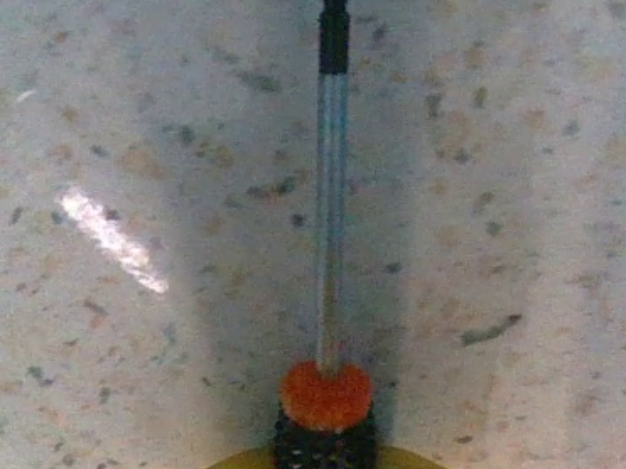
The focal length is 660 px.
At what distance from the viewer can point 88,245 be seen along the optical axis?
0.265ft

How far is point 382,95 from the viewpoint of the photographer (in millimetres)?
72

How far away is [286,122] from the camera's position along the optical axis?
7.4cm

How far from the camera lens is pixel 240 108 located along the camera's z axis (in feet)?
0.24

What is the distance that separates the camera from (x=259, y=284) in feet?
0.27

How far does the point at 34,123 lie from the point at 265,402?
0.149 ft

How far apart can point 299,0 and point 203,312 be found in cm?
4.0

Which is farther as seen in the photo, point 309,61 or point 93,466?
point 93,466

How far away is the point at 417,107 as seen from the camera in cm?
7.3

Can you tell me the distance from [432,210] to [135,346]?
0.04 m

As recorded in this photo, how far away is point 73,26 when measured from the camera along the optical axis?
7.1cm

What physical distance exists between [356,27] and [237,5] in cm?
1.3

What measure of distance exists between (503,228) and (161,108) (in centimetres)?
4.2

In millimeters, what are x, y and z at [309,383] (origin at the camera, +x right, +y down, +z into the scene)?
(0, 19, 82)

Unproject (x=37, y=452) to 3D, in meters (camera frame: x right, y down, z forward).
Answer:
(-0.040, 0.032, 0.094)

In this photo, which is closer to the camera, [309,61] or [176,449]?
[309,61]

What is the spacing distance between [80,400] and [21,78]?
44mm

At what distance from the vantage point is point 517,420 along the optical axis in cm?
8.8

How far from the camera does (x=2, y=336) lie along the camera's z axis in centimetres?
8.7

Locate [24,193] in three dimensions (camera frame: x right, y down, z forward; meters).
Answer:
(-0.035, -0.005, 0.079)
